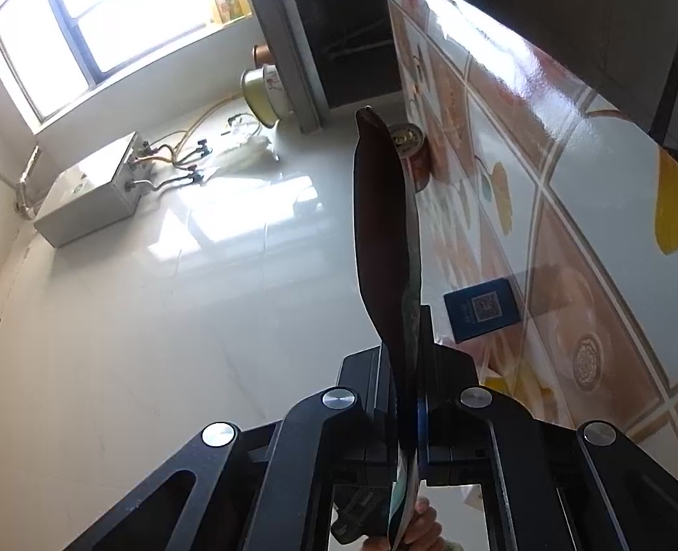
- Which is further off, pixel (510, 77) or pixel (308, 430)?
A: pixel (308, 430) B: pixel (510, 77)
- B
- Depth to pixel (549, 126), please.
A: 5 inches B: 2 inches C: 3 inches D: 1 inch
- A
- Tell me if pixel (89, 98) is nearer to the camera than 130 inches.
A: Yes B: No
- A
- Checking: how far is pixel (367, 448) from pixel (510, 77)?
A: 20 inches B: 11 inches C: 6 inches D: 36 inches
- C
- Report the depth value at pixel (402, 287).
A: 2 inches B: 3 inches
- B
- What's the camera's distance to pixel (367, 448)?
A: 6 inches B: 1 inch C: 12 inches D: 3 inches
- D
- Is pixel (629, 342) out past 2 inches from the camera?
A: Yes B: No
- A
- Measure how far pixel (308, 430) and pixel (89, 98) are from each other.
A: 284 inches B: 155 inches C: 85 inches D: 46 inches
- C
